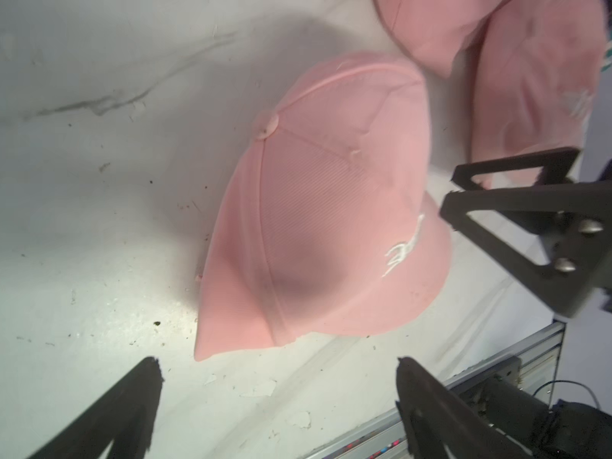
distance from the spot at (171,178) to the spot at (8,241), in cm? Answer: 8.1 centimetres
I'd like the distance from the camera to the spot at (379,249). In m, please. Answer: 0.128 metres
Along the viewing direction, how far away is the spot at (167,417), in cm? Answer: 16.8 centimetres
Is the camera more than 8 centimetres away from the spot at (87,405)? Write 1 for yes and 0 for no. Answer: 1
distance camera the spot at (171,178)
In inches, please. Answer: 5.8 inches
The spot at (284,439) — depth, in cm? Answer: 22.7 centimetres
